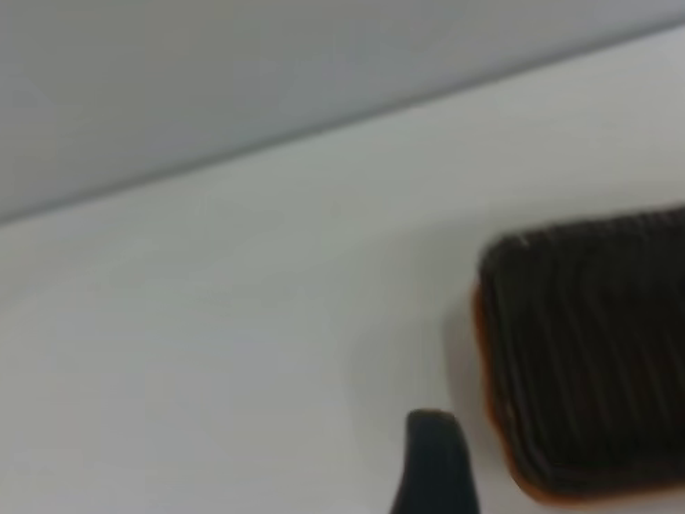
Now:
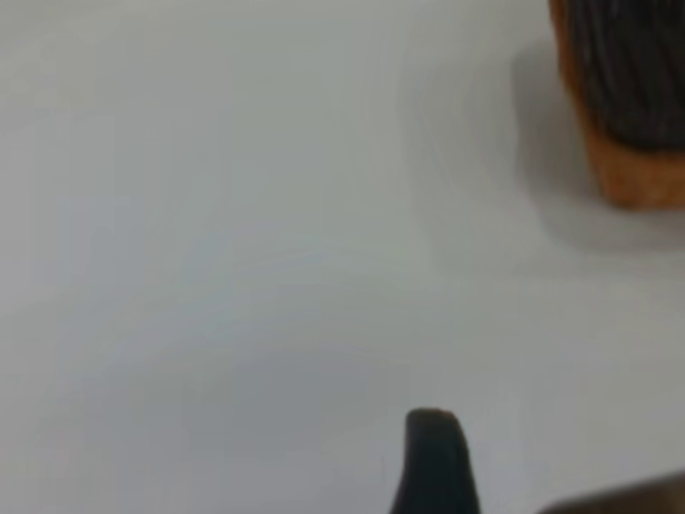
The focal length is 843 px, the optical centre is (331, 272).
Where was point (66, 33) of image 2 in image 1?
[22, 317]
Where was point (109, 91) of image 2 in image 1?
[72, 382]
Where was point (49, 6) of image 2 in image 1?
[0, 285]
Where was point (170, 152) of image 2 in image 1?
[138, 448]
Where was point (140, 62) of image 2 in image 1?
[97, 346]
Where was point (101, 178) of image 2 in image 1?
[76, 485]
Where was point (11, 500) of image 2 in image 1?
out of view
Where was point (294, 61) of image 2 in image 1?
[244, 333]
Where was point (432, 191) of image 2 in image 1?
[382, 472]
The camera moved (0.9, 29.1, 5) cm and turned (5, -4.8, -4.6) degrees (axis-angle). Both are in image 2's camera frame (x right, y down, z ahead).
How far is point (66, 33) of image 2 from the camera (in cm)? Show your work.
In image 1: (22, 317)
Lens distortion: small
Without the rotation = (22, 317) rotated by (-5, 4.8, 4.6) degrees = (93, 367)
Shift in y = 367 - 33 = 334 px
Pixels from centre = 367 - 272 = 95 px
Depth = (focal length * move down - pixels from centre * move ahead) / shift = (843 * 29.1 - 95 * 5) / 334 = (24531.3 - 475) / 334 = 24056.3 / 334 = 72.0 cm
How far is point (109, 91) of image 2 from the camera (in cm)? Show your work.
In image 1: (72, 382)
Lens distortion: small
Without the rotation = (72, 382) rotated by (-5, 4.8, 4.6) degrees = (134, 436)
Shift in y = 436 - 91 = 345 px
Pixels from centre = 436 - 272 = 164 px
Depth = (focal length * move down - pixels from centre * move ahead) / shift = (843 * 29.1 - 164 * 5) / 345 = (24531.3 - 820) / 345 = 23711.3 / 345 = 68.7 cm
